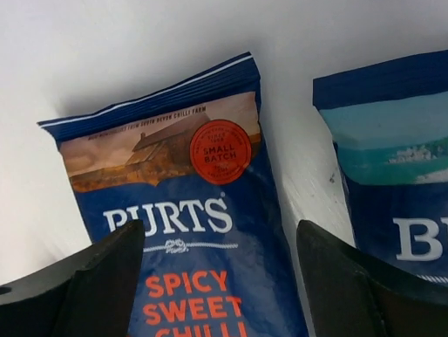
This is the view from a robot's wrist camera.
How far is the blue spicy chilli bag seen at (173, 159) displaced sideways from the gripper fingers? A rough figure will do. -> Estimate: 0.02 m left.
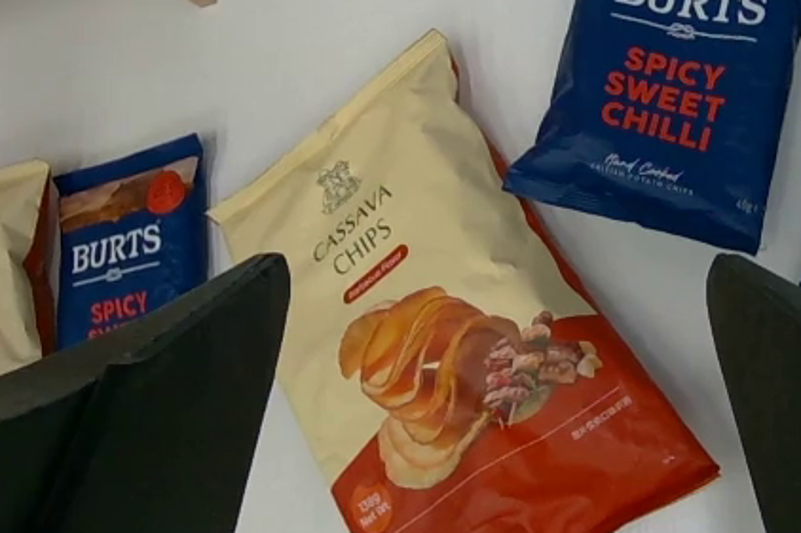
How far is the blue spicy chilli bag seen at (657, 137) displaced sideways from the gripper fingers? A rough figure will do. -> Estimate: 0.08 m right.
